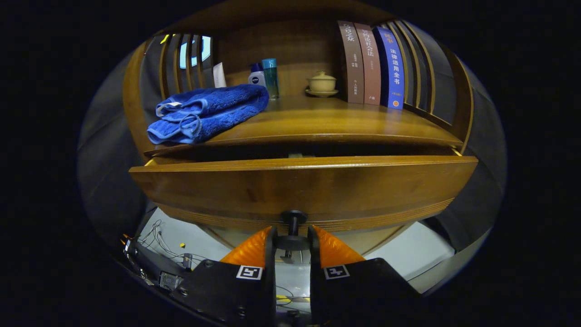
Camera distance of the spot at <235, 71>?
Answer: 34.6 cm
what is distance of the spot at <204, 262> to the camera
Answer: 6.1 cm
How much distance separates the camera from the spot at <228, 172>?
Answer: 10.3 cm
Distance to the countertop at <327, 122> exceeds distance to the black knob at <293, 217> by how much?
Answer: 2.7 cm
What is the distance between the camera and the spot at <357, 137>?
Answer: 12.5 cm
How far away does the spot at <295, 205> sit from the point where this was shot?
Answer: 12.3 cm
